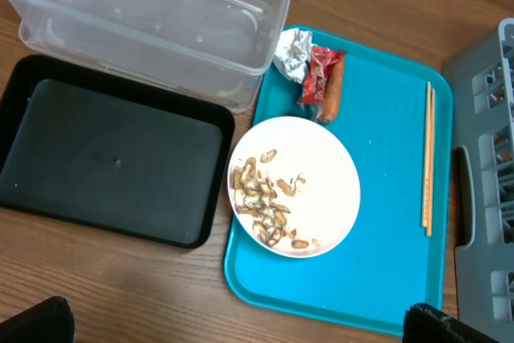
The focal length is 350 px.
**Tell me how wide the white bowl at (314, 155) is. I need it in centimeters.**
18.5 centimeters.

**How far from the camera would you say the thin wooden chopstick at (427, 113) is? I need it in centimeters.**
54.7 centimeters.

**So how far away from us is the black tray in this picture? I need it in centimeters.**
44.1 centimeters.

